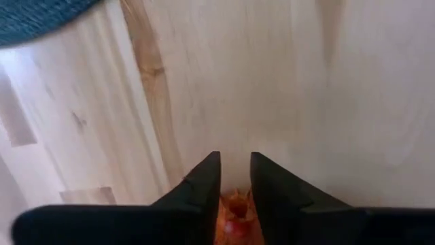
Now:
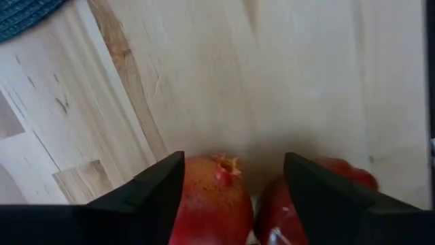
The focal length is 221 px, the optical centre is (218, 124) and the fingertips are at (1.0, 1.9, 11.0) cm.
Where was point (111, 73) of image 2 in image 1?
[137, 92]
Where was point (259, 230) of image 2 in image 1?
out of view
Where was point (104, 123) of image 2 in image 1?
[121, 149]
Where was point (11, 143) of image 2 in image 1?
[21, 153]
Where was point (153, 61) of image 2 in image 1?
[189, 86]
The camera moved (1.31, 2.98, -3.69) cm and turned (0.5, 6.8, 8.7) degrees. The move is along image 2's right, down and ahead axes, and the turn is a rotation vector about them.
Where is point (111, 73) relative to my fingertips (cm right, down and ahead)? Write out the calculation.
Match in image 1: (137, 92)
Lens distortion: small
With the camera's turn undone = (137, 92) rotated by (-0.5, -6.8, -8.7) degrees = (102, 108)
Parallax in y = 108 - 73 = 35 px
Pixels from centre = 108 - 124 = -16 px
Depth = (focal length · move down - pixels from centre · move ahead) / parallax = (221 · 2.98 - (-16) · (-3.69)) / 35 = (658.58 - 59.04) / 35 = 599.54 / 35 = 17.1 cm
Right of the camera = (x - centre x) · depth / focal length = (111 - 218) · 17.1 / 221 = -8.3 cm
Down from the camera = (y - centre y) · depth / focal length = (73 - 124) · 17.1 / 221 = -3.9 cm
Offset = (right, down, depth) - fingertips = (-8.3, -3.9, 17.1) - (1.0, 1.9, 11.0) = (-9.3, -5.8, 6.1) cm
Between the fingers? no
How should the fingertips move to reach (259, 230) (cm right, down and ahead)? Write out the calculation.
Match in image 1: out of view, so can't triangulate
Depth by eye ≈ 15.1 cm
Right of the camera = (x - centre x) · depth / focal length = (259 - 218) · 15.1 / 221 = 2.8 cm
Down from the camera = (y - centre y) · depth / focal length = (230 - 124) · 15.1 / 221 = 7.2 cm
Offset = (right, down, depth) - fingertips = (2.8, 7.2, 15.1) - (1.0, 1.9, 11.0) = (1.8, 5.3, 4.1) cm
Between the fingers? no
